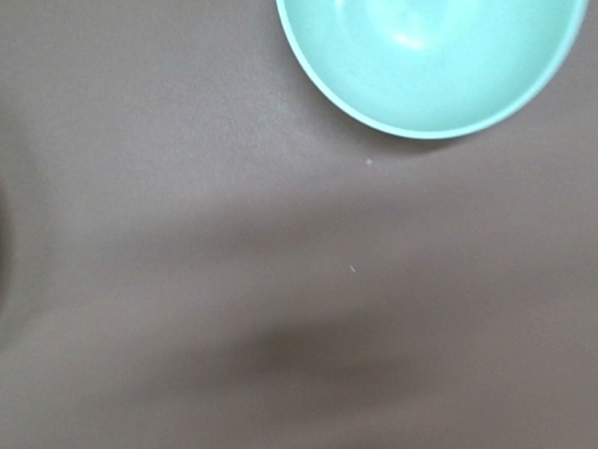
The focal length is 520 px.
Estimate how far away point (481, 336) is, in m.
0.313
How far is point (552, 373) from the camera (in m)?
0.321
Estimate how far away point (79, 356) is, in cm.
30.3
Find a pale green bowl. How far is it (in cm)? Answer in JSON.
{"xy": [432, 41], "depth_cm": 27.0}
